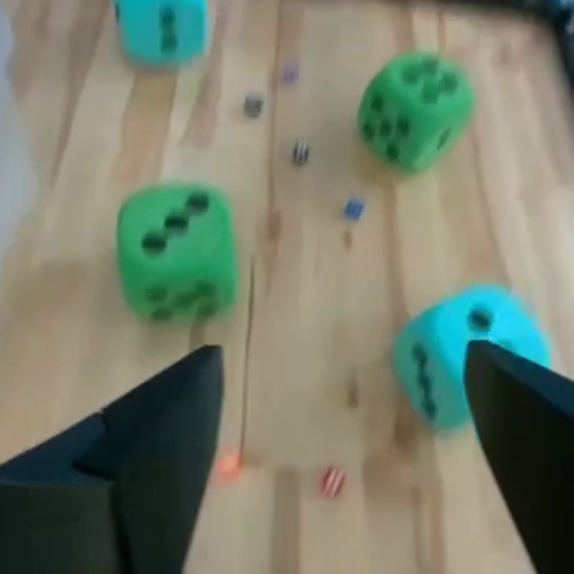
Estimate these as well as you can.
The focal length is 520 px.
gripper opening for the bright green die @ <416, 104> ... 105 millimetres
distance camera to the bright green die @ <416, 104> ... 446 millimetres
